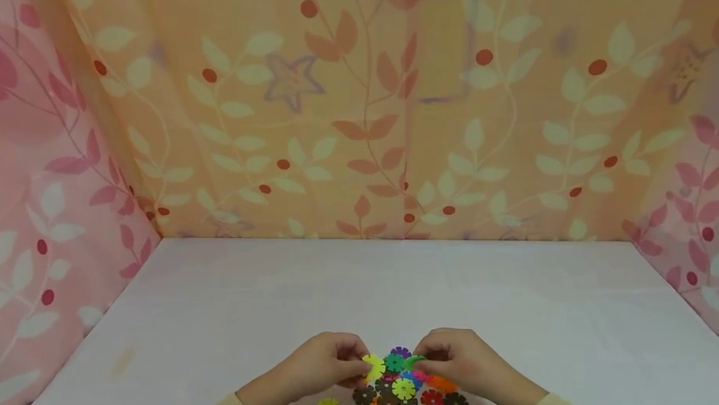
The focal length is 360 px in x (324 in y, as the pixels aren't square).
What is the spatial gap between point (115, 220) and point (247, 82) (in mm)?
372

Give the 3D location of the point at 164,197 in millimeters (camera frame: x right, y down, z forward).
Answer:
(-401, -12, 735)

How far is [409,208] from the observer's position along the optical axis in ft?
2.459

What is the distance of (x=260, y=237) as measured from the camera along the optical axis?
0.826 meters

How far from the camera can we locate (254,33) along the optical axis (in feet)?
1.762

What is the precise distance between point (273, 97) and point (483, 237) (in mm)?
530

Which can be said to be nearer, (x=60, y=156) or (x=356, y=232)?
(x=60, y=156)

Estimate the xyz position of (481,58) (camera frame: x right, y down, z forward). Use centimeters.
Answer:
(18.2, -23.9, 54.9)

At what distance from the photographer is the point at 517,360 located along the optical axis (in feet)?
1.788

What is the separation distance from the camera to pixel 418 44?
21.38 inches

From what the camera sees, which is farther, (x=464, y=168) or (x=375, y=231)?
(x=375, y=231)

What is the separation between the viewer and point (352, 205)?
2.399 ft

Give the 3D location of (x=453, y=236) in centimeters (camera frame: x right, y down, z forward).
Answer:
(20.3, 8.0, 78.2)

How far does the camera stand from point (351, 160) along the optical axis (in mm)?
664

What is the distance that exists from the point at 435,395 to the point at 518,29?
580 mm

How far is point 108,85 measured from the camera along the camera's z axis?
587mm

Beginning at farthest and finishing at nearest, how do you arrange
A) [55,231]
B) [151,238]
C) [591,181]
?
1. [151,238]
2. [591,181]
3. [55,231]

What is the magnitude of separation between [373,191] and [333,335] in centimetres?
33.7

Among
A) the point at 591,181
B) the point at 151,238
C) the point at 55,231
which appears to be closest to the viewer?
the point at 55,231

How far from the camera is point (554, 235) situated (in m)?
0.770

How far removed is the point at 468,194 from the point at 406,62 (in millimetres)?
307

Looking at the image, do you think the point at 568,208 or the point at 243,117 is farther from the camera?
the point at 568,208

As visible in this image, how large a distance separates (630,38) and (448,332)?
521mm
